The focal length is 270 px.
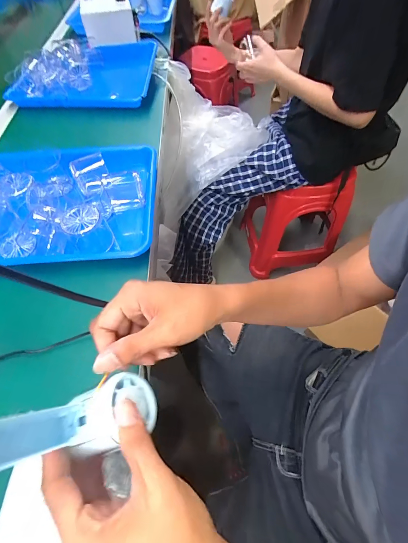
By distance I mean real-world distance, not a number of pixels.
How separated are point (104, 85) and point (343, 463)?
1012mm

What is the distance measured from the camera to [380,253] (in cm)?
31.5

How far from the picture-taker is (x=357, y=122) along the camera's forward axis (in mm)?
587

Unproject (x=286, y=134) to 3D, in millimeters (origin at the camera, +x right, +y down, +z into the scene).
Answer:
(243, -405, 794)

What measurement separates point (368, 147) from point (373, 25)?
12.95 inches

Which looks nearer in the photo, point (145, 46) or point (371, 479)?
point (371, 479)

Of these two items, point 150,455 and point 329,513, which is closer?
point 150,455

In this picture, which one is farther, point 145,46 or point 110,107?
point 145,46

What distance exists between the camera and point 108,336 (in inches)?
9.59

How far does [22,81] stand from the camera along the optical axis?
64.6cm

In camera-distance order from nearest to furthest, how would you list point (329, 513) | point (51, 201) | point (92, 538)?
1. point (92, 538)
2. point (329, 513)
3. point (51, 201)

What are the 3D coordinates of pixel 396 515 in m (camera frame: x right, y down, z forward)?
(0.183, 0.234, 0.257)

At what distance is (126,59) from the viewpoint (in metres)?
0.72

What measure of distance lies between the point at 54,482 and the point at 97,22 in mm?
960

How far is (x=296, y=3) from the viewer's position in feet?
2.78

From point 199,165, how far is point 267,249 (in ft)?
1.48

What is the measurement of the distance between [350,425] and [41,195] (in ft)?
1.80

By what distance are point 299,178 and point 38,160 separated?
0.67 metres

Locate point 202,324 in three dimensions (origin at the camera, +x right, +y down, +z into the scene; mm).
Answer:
(-1, 50, 254)

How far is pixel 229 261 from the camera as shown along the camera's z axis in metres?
1.40

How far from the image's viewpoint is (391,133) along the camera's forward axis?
0.74 meters

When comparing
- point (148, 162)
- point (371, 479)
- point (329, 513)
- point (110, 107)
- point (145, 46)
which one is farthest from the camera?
point (145, 46)

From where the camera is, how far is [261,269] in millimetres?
1160
